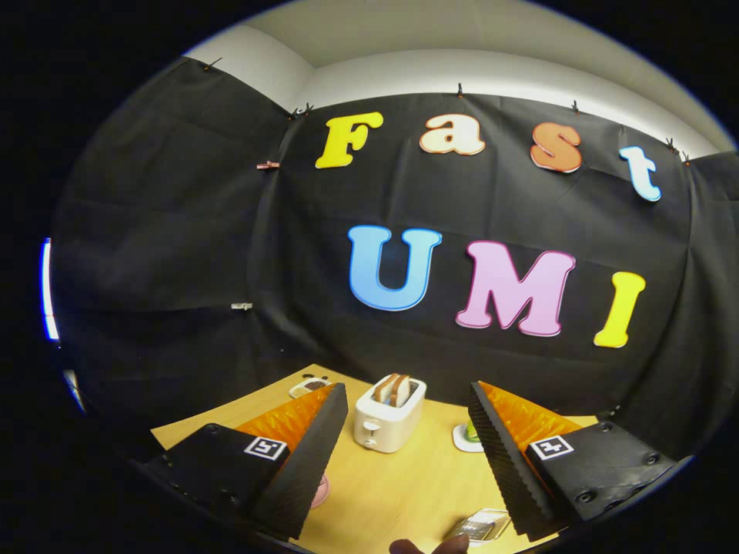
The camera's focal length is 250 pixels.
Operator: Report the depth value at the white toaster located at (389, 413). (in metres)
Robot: I'd say 0.447 metres.
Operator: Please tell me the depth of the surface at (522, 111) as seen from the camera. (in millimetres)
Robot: Maybe 570 millimetres.
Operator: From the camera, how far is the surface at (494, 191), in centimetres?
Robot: Around 64.6 centimetres.
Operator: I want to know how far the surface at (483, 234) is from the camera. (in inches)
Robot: That's 26.4 inches.
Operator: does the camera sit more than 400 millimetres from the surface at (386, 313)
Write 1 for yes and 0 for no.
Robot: 1
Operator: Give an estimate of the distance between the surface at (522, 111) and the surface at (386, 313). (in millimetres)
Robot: 961 millimetres or so.
